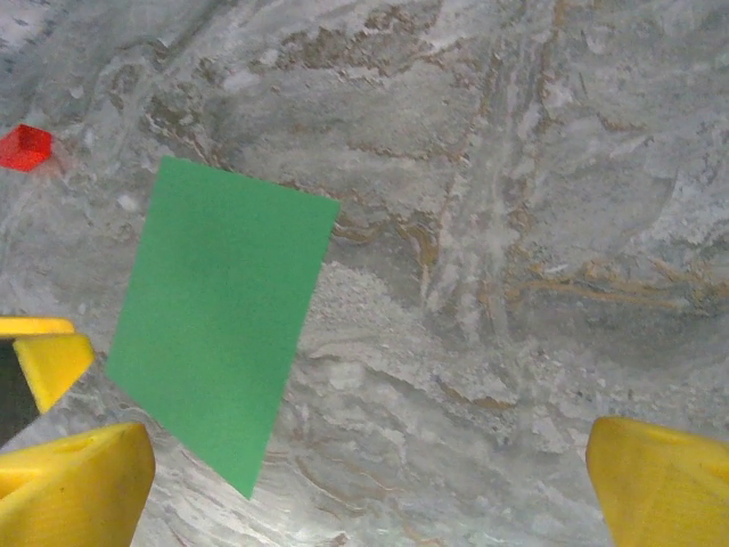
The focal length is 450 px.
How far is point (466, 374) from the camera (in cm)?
21.4
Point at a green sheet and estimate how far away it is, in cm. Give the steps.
Location: (231, 251)
Endpoints: (175, 434), (251, 179)
Size in the image = √((251 − 175)² + (434 − 179)²) = 266 px
Actual size ≈ 19.5 cm
Distance from the camera = focal length × actual size ÷ size in the image = 450 × 19.5 ÷ 266 = 33.0 cm
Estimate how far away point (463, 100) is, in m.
0.229
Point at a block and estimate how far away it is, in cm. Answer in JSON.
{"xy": [26, 147], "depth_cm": 47.8}
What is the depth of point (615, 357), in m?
0.181
